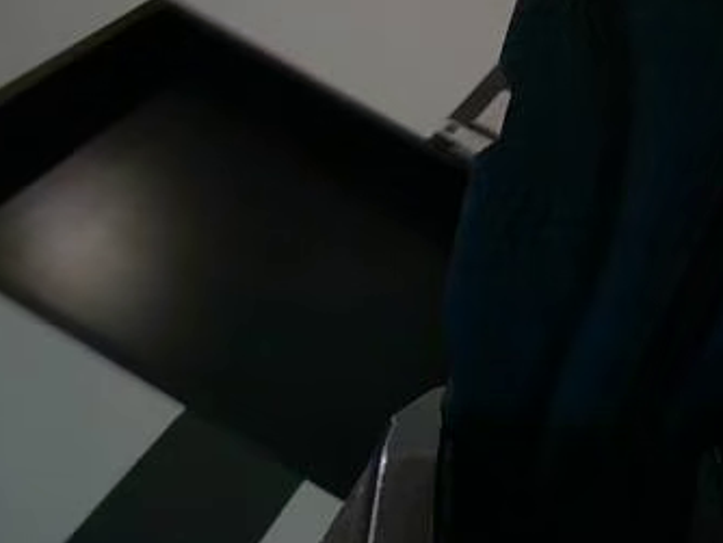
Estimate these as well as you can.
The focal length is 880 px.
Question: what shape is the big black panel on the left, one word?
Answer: rectangular

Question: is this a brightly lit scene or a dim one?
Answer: a dim one

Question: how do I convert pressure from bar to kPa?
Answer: Multiply the value in bar by 100 to get kPa.

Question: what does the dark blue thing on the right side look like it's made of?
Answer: fabric, by the look of it

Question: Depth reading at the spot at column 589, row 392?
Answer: It's 8.5cm away.

